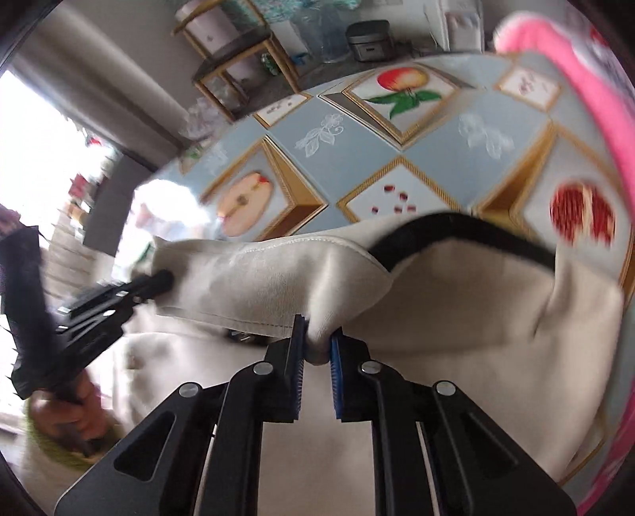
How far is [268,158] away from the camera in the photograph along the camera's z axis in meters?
0.24

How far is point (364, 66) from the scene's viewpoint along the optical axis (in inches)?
37.61

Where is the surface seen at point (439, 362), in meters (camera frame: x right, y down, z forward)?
(0.067, 0.054, 0.113)

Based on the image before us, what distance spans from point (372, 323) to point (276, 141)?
218mm

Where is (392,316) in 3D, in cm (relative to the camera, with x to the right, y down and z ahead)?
(4.1, 2.9, 12.4)

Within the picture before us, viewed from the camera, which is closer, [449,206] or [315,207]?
[449,206]

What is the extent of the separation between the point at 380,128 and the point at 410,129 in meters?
0.03

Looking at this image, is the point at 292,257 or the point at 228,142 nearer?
the point at 292,257

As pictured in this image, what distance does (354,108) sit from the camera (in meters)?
0.22

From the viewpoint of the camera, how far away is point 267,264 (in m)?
0.13

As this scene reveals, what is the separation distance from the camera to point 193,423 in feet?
0.17

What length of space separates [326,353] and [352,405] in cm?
4.3

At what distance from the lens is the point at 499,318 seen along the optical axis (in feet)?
0.34

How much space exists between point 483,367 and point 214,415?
0.418ft

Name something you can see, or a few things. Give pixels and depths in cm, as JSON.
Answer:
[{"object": "table", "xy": [358, 147], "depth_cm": 20.0}]

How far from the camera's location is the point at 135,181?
3.362 feet

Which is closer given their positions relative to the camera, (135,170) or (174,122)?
(135,170)

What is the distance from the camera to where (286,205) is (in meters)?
0.21
